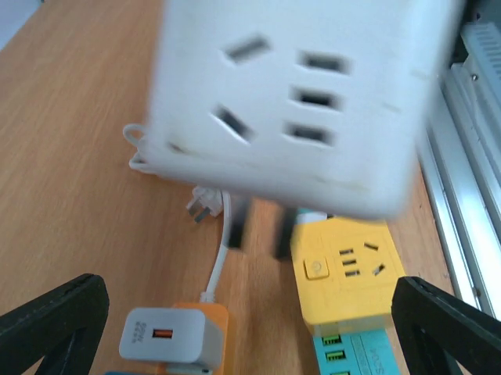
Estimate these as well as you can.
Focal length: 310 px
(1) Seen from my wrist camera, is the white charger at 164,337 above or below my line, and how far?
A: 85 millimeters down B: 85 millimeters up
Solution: A
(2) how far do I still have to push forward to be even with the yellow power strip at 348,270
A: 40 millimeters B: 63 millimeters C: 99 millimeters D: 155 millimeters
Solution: B
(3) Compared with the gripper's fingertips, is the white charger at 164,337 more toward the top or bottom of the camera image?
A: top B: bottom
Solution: B
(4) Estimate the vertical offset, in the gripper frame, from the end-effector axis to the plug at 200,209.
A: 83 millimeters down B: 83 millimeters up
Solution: A
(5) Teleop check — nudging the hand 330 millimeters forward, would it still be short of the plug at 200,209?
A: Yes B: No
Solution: B
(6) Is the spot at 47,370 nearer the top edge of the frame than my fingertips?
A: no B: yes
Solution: A
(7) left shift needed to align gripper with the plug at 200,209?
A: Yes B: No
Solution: A
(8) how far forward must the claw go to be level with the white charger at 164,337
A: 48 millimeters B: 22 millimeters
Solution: A
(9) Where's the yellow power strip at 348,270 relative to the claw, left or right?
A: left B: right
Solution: B
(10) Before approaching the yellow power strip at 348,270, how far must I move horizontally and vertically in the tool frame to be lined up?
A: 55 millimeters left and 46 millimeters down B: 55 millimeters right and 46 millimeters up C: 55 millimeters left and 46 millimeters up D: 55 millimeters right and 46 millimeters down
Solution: D
